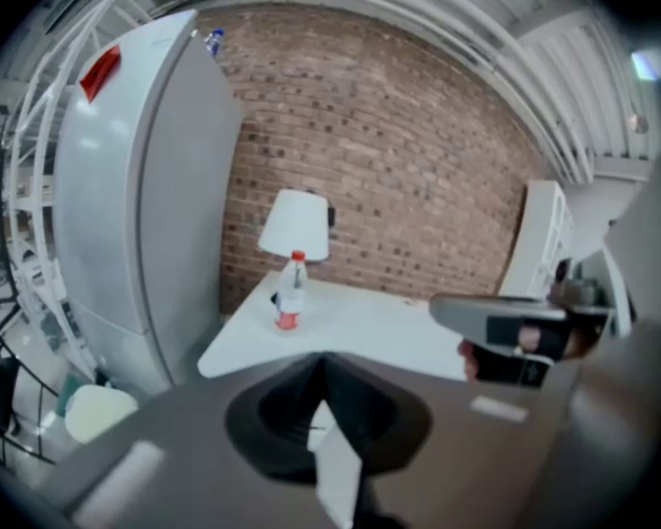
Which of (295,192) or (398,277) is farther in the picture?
(398,277)

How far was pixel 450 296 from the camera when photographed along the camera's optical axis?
0.117m

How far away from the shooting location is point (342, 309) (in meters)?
0.629

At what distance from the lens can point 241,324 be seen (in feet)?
1.291

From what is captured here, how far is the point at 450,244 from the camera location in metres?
0.970

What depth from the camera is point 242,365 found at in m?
0.285

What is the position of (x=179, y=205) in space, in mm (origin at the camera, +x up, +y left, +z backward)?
(179, 443, -380)

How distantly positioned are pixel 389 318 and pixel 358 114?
97.1 centimetres

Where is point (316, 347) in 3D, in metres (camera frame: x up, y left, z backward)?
(-0.210, 0.033, -0.401)

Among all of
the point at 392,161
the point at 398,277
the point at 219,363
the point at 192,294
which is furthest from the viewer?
the point at 398,277

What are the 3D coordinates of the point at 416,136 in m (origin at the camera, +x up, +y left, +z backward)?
(0.698, -0.476, -0.754)

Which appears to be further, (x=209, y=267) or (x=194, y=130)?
(x=209, y=267)

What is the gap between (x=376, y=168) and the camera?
0.789 metres

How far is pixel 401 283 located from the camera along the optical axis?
1002 mm

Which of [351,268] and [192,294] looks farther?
[351,268]

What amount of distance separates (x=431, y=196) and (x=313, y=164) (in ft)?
2.192

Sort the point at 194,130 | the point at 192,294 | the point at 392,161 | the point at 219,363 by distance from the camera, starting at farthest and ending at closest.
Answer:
the point at 392,161 → the point at 192,294 → the point at 194,130 → the point at 219,363

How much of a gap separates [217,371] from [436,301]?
37.0cm

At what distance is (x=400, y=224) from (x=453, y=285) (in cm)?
63.9

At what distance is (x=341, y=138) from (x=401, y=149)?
12.68 inches

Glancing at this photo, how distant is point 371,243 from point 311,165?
19.69 inches

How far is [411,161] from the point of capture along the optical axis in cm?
79.4

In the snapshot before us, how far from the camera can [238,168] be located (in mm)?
702
